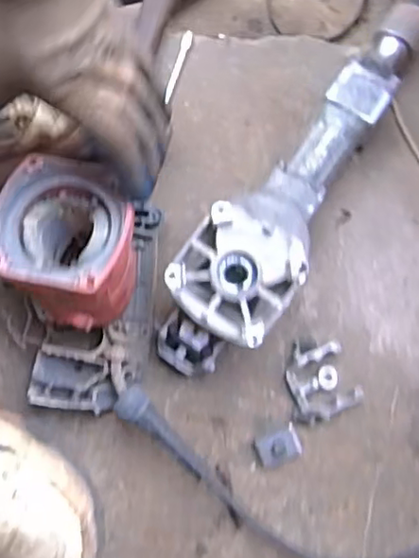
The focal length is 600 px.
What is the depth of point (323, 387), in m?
0.524
